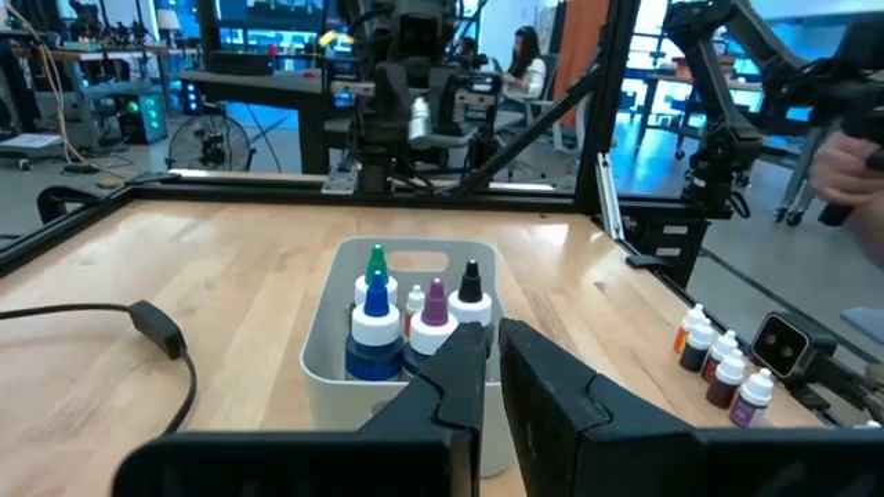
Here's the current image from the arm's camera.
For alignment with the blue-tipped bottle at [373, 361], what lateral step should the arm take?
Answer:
5.2 cm to the left to line up with the blue-tipped bottle at [373, 361].
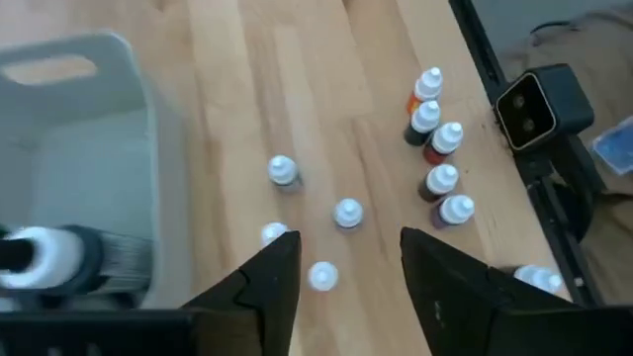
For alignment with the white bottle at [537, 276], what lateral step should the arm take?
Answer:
11.4 cm to the right to line up with the white bottle at [537, 276].
